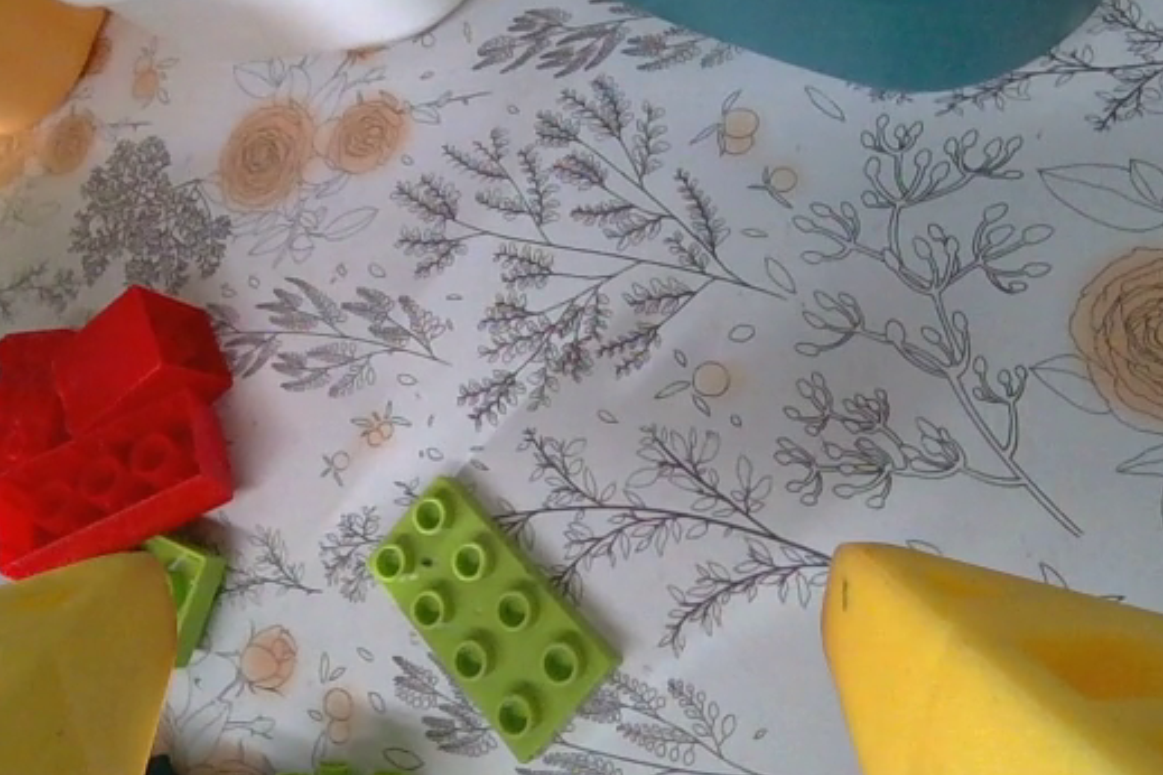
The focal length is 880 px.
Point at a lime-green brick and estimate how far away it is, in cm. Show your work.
Pixel: (494, 617)
Opposite edges: (401, 518), (575, 715)
Apparent size = √((575 − 401)² + (715 − 518)²) = 263 px
True size ≈ 6.4 cm
Distance from the camera = focal length × true size ÷ apparent size = 880 × 6.4 ÷ 263 = 21.4 cm
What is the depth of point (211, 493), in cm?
24.7
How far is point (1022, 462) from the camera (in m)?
0.184
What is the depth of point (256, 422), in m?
0.271
